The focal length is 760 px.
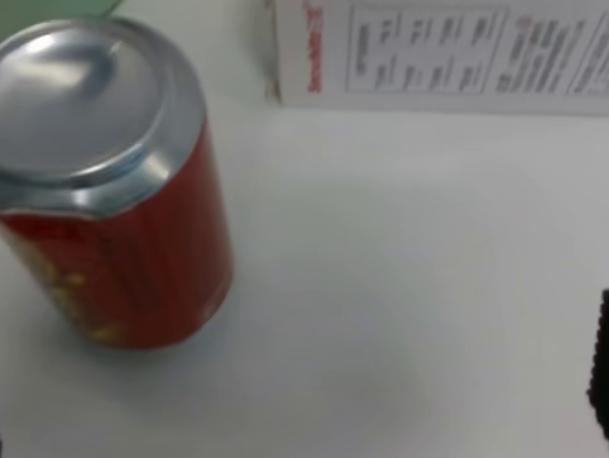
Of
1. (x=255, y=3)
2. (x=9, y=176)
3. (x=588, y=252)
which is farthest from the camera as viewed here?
(x=255, y=3)

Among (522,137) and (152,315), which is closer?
(152,315)

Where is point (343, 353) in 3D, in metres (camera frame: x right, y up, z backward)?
(0.012, -0.040, -0.247)

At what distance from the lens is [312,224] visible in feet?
0.900

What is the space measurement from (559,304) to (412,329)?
4.9 centimetres

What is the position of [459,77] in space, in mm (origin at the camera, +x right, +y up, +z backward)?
(58, 57, -289)

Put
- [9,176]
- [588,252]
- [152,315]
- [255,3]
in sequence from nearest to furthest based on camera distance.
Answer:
[9,176], [152,315], [588,252], [255,3]

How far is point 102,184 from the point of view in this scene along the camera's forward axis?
0.544 ft

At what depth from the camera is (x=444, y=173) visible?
0.285 m

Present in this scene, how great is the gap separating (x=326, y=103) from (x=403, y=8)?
5.3 centimetres

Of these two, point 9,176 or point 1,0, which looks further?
point 1,0

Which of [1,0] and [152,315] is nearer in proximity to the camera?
[152,315]

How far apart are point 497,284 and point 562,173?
54mm

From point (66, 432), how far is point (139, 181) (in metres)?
0.106

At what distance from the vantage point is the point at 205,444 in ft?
0.762

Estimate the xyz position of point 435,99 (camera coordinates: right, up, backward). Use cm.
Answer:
(5.1, 5.0, -29.8)

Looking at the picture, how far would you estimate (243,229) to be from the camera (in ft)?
0.891

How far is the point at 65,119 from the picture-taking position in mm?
171

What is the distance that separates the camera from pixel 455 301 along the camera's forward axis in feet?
0.842

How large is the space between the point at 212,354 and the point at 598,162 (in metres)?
0.157

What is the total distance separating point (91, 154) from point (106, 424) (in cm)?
10.6

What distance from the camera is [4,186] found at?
165mm

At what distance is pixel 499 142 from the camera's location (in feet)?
0.956
